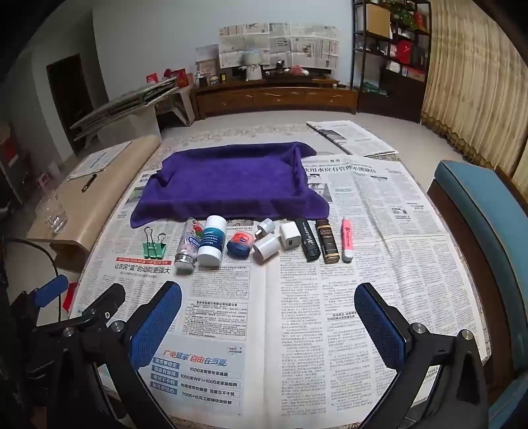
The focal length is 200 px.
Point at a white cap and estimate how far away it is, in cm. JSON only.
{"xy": [266, 246], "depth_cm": 28.2}
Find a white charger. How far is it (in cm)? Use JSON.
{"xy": [290, 236], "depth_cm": 29.1}
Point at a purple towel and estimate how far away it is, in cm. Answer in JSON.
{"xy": [233, 181], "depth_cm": 42.1}
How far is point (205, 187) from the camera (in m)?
0.413
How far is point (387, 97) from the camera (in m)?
1.776
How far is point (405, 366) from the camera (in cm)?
4.5
